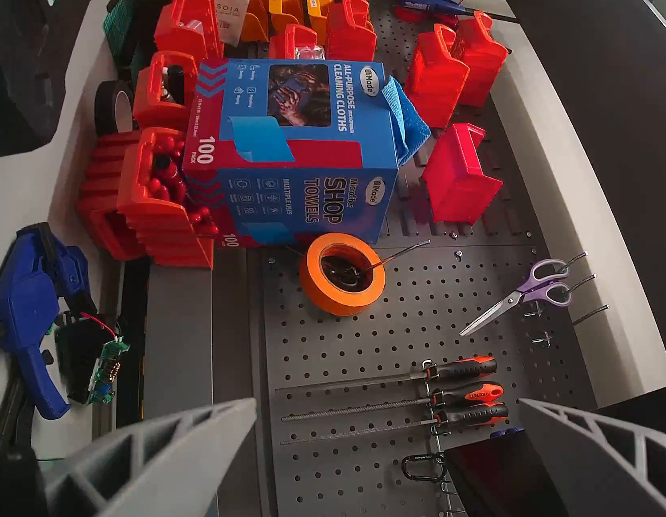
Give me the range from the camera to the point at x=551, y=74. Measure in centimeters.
roughly 84.6 centimeters
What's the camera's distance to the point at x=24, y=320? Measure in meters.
roughly 0.314 meters
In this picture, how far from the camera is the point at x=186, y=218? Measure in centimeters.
roughly 43.5 centimeters
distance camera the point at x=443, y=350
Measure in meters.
roughly 0.553 meters
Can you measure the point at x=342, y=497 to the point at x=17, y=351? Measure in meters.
roughly 0.376 meters
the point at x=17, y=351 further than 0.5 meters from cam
no
